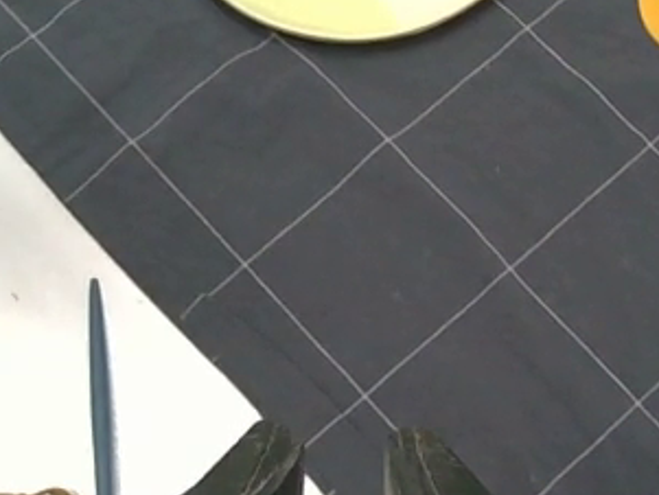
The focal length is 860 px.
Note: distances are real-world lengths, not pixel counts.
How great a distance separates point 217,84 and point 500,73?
14.5cm

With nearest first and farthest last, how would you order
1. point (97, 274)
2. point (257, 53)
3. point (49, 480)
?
point (49, 480) → point (97, 274) → point (257, 53)

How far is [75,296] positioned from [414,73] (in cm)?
20.5

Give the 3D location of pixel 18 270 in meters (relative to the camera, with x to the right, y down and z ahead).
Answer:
(-0.155, 0.012, 0.434)

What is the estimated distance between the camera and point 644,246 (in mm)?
415

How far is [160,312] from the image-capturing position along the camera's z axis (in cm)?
42.1

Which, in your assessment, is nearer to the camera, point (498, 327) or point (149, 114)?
point (498, 327)

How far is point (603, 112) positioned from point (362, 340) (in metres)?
0.169

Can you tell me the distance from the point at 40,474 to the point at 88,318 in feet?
0.254

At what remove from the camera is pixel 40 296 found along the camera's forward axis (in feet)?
1.405

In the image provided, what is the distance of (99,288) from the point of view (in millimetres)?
428

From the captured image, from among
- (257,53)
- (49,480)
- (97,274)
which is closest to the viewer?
(49,480)

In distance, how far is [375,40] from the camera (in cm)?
45.1

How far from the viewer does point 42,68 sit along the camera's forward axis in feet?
1.531

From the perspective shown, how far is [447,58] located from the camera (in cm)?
45.2

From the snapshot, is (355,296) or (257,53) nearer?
(355,296)

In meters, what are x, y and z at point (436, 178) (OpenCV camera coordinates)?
(0.054, -0.034, 0.432)

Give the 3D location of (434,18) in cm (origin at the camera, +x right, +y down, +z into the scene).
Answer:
(5.4, -11.5, 44.7)

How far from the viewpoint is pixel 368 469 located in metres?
0.390

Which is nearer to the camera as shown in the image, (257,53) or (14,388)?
(14,388)

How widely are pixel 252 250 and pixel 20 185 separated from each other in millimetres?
126

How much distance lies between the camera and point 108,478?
1.297 feet

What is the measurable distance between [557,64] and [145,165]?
216 millimetres
